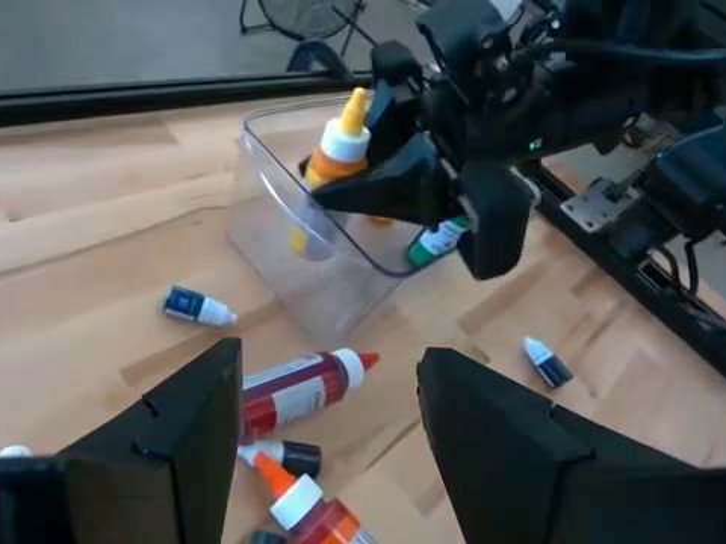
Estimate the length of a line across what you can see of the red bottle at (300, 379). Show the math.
Physical size ≈ 3.4 cm
Edges: (293, 362), (315, 410)
Size in pixels = √((315 − 293)² + (410 − 362)²) = 53 px
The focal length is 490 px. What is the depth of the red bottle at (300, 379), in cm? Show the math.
Distance = focal length × physical size ÷ size in pixels = 490 × 3.4 ÷ 53 = 31.4 cm
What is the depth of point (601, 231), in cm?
64.9
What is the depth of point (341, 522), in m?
0.264
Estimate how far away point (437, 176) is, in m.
0.292
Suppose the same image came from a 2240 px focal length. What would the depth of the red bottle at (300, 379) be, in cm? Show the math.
Distance = focal length × physical size ÷ size in pixels = 2240 × 3.4 ÷ 53 = 143.7 cm
